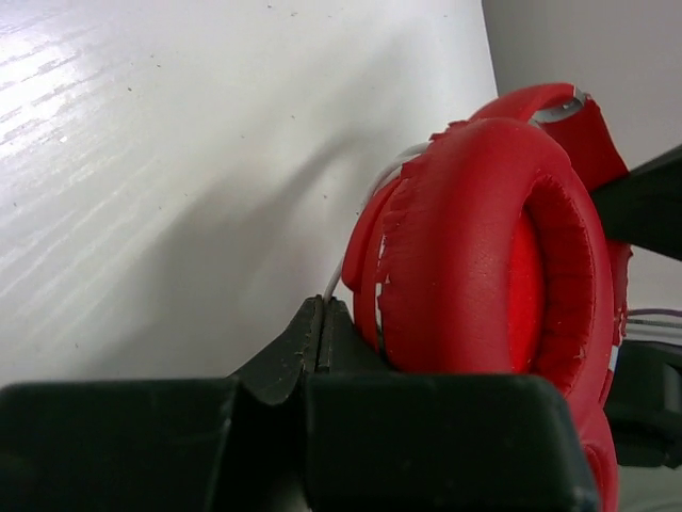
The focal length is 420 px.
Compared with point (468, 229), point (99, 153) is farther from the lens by 2.5 centimeters.
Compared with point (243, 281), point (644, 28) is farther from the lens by 30.2 centimeters.
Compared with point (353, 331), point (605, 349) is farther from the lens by 3.9 centimeters.
